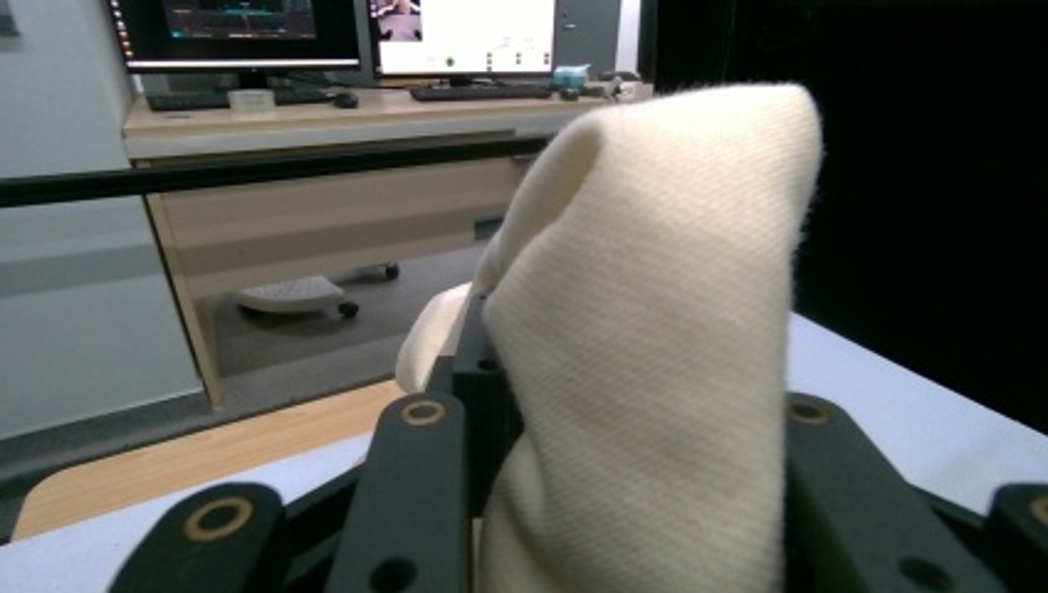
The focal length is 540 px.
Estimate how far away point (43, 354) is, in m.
1.203
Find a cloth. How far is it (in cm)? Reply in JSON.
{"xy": [666, 248], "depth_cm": 5.9}
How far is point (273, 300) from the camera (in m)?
1.822
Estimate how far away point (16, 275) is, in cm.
112.3
